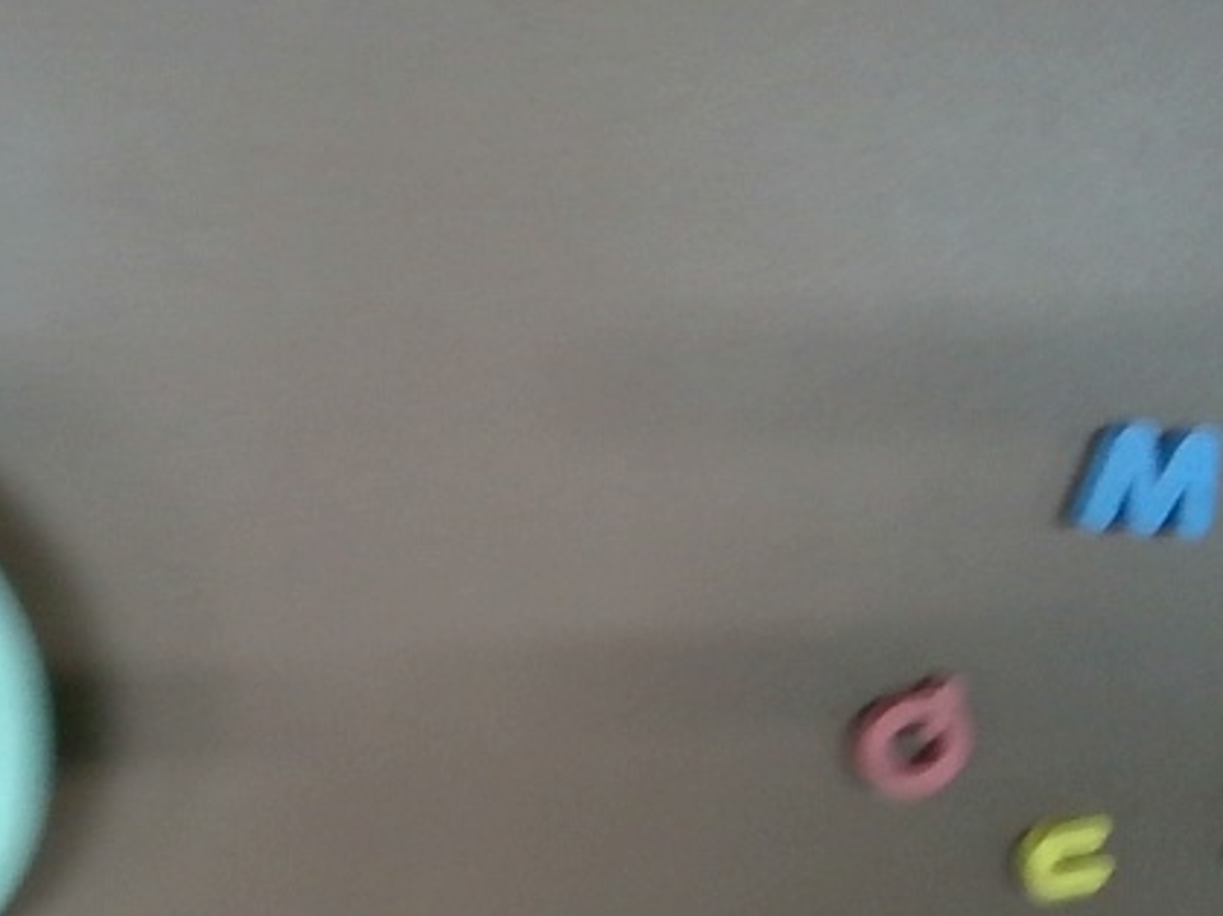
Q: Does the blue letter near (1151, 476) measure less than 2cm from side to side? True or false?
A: false
